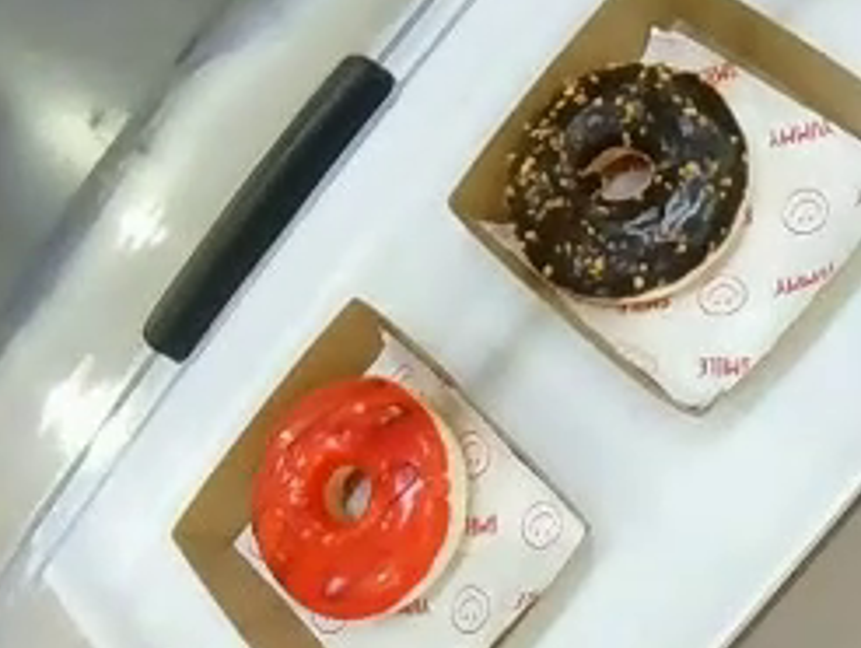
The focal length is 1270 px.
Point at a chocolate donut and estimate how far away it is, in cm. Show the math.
Position in the image: (628, 180)
Opposite edges: (509, 182), (747, 182)
Size in pixels = 747 − 509 = 238 px
True size ≈ 9.1 cm
Distance from the camera = focal length × true size ÷ size in pixels = 1270 × 9.1 ÷ 238 = 48.6 cm
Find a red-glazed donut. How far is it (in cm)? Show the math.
Position in the image: (365, 481)
Opposite edges: (360, 380), (360, 618)
Size in pixels = 618 − 380 = 238 px
True size ≈ 9.1 cm
Distance from the camera = focal length × true size ÷ size in pixels = 1270 × 9.1 ÷ 238 = 48.6 cm
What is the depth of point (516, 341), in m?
0.495
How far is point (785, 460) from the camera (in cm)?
45.0
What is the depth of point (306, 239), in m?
0.538
